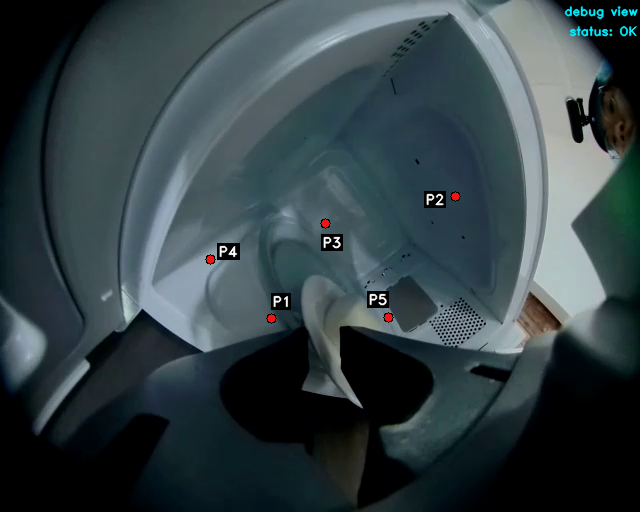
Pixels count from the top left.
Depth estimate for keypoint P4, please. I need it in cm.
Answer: 9.7cm.
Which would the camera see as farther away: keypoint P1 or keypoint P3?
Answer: Keypoint P3.
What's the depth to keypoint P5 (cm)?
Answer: 25.7cm.
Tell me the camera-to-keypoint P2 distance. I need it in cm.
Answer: 12.9cm.
